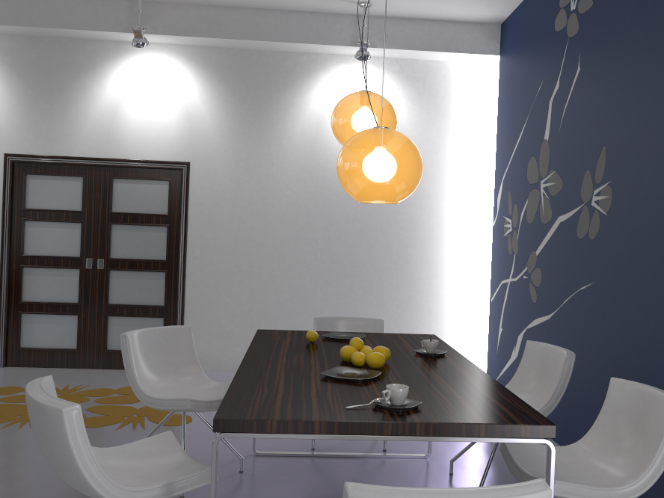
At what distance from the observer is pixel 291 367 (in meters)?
2.99

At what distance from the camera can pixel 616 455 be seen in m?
2.73

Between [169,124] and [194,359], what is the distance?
3203 mm

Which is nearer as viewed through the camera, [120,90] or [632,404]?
[632,404]

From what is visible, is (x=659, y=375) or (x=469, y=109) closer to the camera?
(x=659, y=375)

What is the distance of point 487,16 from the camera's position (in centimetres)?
615

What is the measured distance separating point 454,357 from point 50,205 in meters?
4.71

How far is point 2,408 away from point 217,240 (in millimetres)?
2396

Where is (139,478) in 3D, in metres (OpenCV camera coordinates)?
(-0.71, 0.85, 2.48)

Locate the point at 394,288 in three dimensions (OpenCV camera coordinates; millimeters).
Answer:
(628, 394, 6650)

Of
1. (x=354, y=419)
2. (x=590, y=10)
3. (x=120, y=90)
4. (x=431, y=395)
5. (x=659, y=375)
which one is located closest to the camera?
(x=354, y=419)

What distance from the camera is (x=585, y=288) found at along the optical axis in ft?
13.9

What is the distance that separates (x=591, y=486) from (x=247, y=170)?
4800mm

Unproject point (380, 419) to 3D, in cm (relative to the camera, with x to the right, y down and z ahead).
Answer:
(16, 56, 218)

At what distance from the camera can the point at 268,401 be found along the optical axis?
2.37m

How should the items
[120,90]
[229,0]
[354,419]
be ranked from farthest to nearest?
[120,90], [229,0], [354,419]

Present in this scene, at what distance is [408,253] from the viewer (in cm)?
665

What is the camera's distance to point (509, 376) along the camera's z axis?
5.70 meters

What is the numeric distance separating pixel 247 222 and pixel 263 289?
68cm

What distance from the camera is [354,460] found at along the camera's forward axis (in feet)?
13.5

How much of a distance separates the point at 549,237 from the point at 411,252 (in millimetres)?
1958

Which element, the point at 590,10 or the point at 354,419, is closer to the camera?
the point at 354,419

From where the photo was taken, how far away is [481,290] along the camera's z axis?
6689 mm
